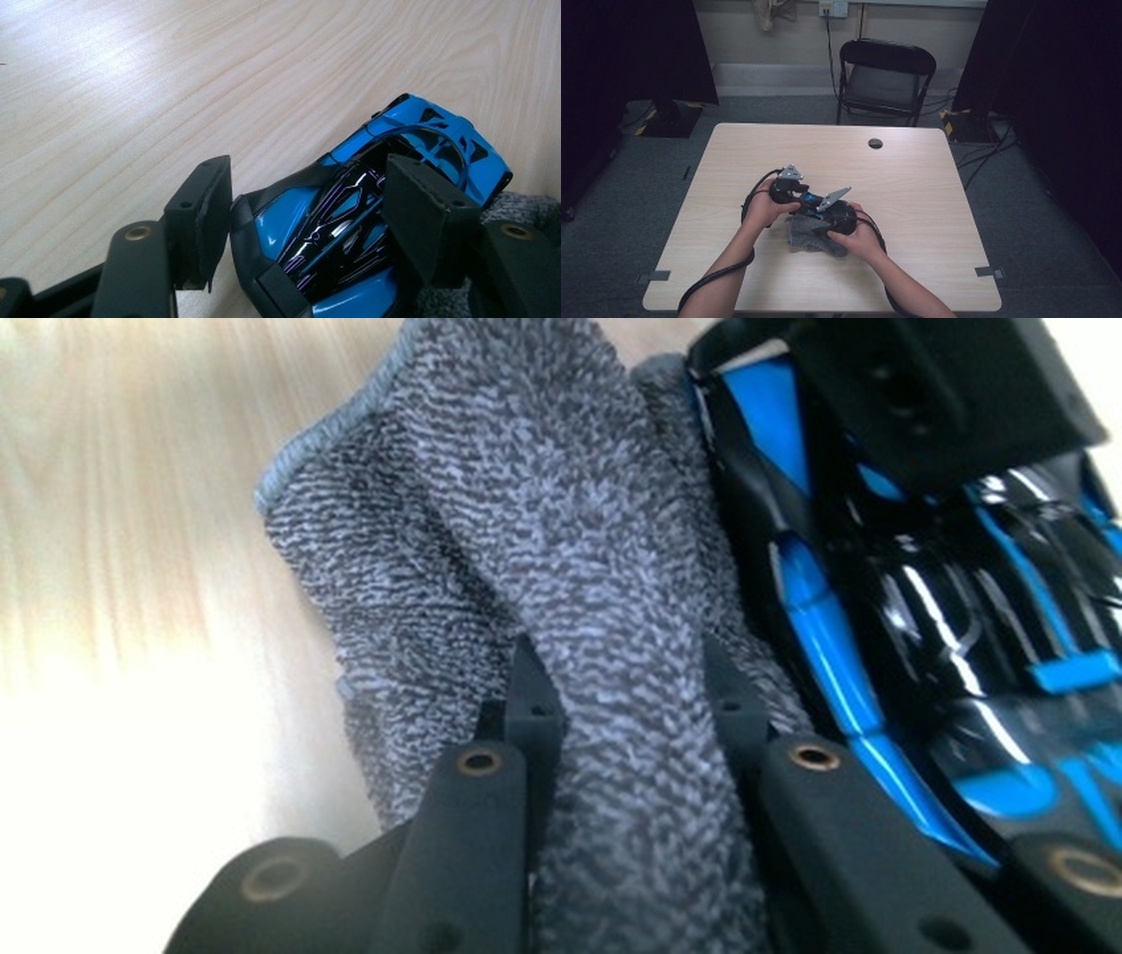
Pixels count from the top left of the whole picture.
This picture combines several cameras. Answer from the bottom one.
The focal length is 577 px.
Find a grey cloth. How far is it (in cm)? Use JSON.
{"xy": [530, 544], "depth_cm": 8.6}
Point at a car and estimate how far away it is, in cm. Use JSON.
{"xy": [924, 647], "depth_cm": 9.6}
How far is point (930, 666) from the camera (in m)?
0.095
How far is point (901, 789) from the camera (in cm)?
8.9
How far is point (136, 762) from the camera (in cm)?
13.1
